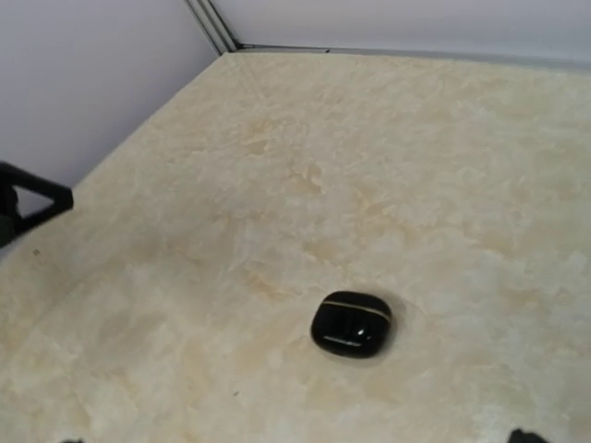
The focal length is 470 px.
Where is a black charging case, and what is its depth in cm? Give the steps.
Pixel: (352, 323)
Endpoints: (342, 354), (362, 294)
Size in the image = √((362 − 342)² + (354 − 294)²) = 63 px
Actual size ≈ 4.3 cm
Depth = focal length × actual size / size in the image = 470 × 4.3 / 63 = 32.1 cm
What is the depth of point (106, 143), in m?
0.807
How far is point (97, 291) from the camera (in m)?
0.503
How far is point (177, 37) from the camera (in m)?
0.842
